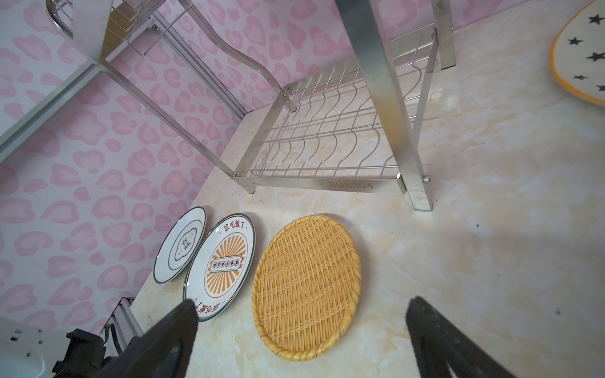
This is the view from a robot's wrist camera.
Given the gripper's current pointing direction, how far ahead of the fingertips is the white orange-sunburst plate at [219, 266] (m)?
0.266 metres
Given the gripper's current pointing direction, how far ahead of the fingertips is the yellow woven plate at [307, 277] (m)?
0.159 metres
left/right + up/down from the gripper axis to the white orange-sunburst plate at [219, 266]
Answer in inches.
6.8 inches to the left, 9.6 inches down
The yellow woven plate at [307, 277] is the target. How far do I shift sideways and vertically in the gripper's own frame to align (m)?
0.009 metres to the right, 0.155 metres down
